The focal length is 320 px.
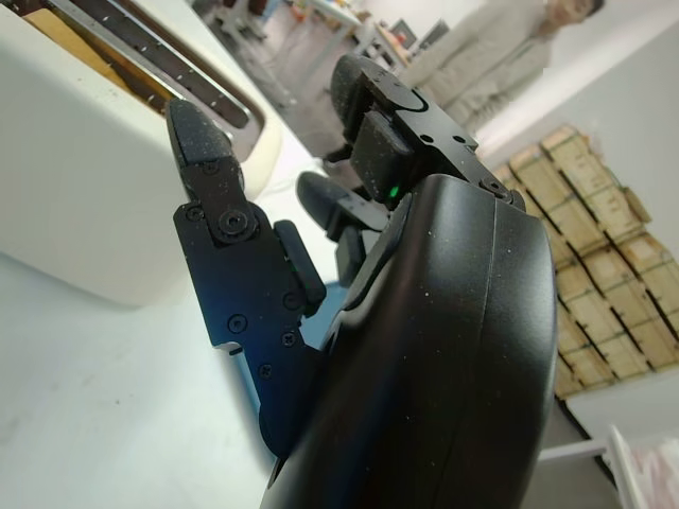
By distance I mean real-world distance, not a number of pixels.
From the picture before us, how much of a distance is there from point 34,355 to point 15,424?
1.63 inches

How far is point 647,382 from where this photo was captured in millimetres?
2863

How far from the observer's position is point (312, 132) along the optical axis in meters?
2.733

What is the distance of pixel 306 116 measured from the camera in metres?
2.804

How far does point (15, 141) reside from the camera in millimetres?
151

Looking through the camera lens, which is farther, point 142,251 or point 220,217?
point 142,251

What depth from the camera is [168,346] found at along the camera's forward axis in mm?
260

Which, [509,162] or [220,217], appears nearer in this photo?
[220,217]

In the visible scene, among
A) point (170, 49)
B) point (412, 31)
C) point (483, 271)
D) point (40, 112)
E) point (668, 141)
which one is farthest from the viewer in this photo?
point (412, 31)

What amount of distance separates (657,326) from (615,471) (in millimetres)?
2336

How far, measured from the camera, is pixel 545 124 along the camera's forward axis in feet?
9.392

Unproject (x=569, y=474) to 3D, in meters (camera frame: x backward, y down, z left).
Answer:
(-2.507, 1.825, -1.945)

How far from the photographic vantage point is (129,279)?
0.221 m

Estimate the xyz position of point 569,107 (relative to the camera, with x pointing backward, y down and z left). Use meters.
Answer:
(-2.735, -1.229, -2.089)

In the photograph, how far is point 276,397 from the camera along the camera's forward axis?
67mm

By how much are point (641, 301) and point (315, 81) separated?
3549 millimetres

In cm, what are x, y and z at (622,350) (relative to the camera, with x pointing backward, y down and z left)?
(-289.2, 94.0, -271.9)

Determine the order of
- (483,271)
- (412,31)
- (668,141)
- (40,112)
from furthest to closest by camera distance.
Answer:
1. (412,31)
2. (668,141)
3. (40,112)
4. (483,271)

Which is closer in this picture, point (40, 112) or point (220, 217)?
point (220, 217)

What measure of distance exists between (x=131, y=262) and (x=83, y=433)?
0.370 ft

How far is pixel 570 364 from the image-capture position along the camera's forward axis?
3167 millimetres

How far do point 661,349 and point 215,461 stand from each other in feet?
13.048

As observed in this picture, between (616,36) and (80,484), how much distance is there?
4.054m
